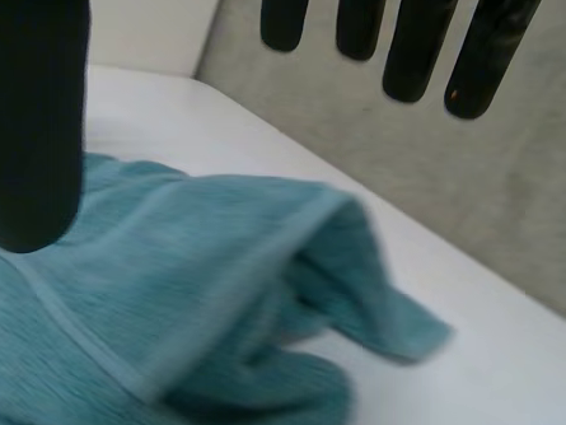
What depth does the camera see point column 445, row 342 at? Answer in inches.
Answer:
17.9 inches
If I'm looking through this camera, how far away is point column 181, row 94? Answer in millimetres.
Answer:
810 millimetres
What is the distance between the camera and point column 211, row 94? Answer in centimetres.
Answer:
87.1 centimetres
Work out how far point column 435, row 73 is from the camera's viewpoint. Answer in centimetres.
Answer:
66.4 centimetres
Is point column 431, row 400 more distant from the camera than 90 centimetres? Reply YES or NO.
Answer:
NO
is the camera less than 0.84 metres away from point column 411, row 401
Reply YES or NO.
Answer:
YES
